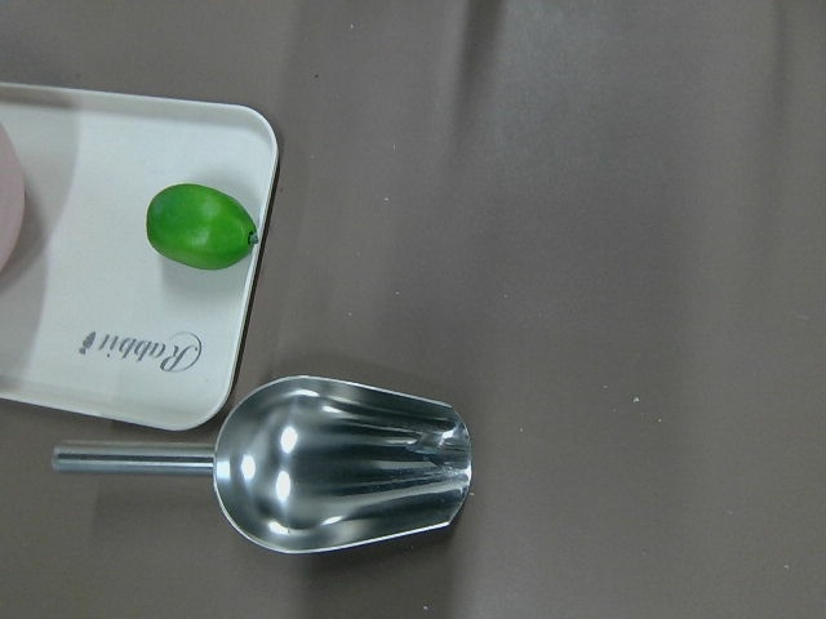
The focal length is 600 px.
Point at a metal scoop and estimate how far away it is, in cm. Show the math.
Location: (319, 464)
Edge pixels: (53, 464), (470, 464)
Apparent span = 470 − 53 = 417 px
True span ≈ 25.1 cm
Depth = focal length × true span ÷ apparent span = 600 × 25.1 ÷ 417 = 36.1 cm
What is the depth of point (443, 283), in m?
0.39
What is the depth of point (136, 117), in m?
0.43
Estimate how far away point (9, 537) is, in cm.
39.7
